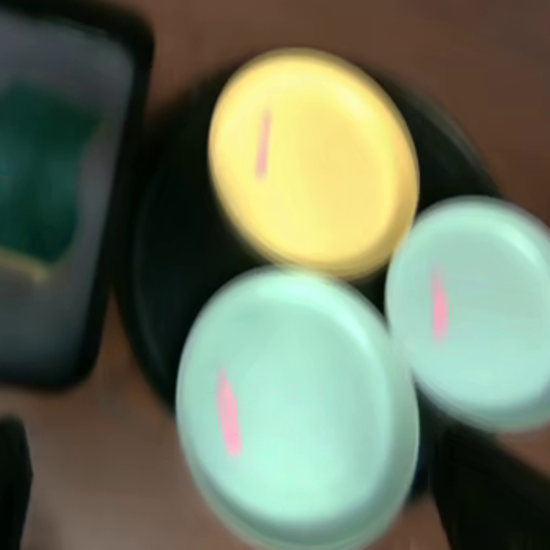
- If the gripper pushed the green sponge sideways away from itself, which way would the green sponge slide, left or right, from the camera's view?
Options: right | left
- left
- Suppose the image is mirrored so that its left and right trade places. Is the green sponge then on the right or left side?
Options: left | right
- right
